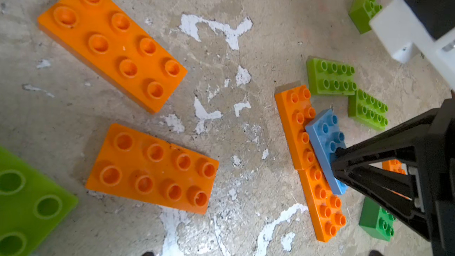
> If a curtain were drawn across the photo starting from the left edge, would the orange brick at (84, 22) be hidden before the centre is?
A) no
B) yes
B) yes
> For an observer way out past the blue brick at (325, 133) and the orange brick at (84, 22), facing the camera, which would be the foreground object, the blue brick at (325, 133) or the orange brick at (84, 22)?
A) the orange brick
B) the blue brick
B) the blue brick
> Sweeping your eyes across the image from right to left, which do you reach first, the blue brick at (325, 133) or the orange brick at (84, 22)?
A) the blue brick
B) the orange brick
A) the blue brick
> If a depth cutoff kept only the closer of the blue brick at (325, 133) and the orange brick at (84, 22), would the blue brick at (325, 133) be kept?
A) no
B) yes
A) no
